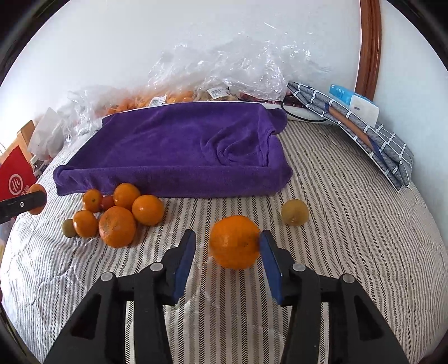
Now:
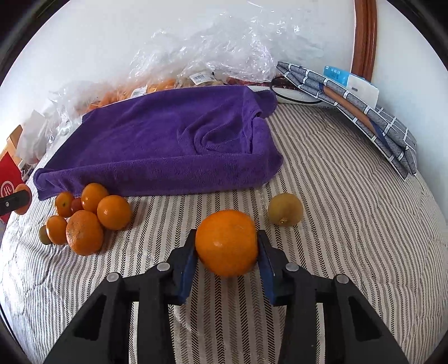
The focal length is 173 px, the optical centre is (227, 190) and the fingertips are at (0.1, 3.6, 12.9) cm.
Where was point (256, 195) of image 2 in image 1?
[270, 201]
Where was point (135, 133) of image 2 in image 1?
[160, 140]
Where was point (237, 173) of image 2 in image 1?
[256, 182]
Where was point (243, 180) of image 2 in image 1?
[260, 188]
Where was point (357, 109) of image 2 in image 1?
[357, 128]
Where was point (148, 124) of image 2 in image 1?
[171, 133]
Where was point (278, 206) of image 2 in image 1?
[288, 210]
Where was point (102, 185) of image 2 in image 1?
[134, 185]
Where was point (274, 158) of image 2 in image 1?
[286, 171]
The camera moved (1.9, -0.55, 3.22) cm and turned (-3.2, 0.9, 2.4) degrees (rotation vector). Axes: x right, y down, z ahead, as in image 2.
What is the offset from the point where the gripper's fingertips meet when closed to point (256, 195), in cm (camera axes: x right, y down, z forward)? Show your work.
Same point in image 1: (270, 201)
Lens distortion: too large to triangulate
Depth ≈ 15.5 cm
Right of the camera = (x − centre x) × depth ÷ focal length = (256 − 227) × 15.5 ÷ 173 = 2.6 cm
Down from the camera = (y − centre y) × depth ÷ focal length = (195 − 190) × 15.5 ÷ 173 = 0.4 cm
Offset = (right, down, depth) − fingertips = (2.6, 0.4, 15.5) − (0.1, 3.6, 12.9) = (2.5, -3.2, 2.6) cm
Between the fingers? no
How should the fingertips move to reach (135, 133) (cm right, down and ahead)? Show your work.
Same point in image 1: (160, 140)
Lens distortion: too large to triangulate
Depth ≈ 23.3 cm
Right of the camera ≈ -14.3 cm
Down from the camera ≈ -9.0 cm
Offset = (right, down, depth) − fingertips = (-14.3, -9.0, 23.3) − (0.1, 3.6, 12.9) = (-14.4, -12.6, 10.4) cm
Between the fingers? no
